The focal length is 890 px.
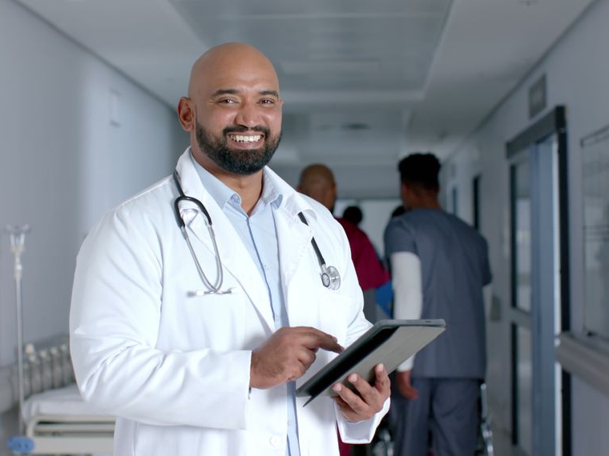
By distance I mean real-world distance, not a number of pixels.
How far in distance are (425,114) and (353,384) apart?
253 inches

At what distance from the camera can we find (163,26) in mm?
4396

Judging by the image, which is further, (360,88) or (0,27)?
(360,88)

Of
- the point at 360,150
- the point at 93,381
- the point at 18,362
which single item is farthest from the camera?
the point at 360,150

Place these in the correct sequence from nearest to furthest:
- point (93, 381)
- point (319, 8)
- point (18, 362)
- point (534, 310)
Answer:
point (93, 381) < point (18, 362) < point (319, 8) < point (534, 310)

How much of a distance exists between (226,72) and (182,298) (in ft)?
1.39

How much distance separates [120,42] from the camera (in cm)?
470

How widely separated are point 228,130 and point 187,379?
467 mm

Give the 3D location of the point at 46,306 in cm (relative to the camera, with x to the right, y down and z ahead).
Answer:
(-126, 38, 436)

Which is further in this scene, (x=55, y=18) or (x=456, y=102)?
(x=456, y=102)

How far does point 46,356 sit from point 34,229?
634mm

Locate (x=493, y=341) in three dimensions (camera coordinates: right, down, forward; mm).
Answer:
(1632, 981, 7744)

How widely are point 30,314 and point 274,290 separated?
2771mm

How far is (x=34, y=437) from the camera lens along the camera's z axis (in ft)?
11.2

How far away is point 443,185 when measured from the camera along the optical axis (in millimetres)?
13750

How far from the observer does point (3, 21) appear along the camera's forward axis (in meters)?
3.75

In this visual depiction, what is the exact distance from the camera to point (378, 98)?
7.11 metres

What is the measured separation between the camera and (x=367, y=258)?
4.00 m

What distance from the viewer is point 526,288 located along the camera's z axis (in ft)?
20.8

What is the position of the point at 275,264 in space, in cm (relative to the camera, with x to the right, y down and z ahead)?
(-6, 7, 170)

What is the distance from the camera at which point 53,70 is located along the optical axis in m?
4.40

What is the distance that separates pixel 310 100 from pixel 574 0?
11.6 feet
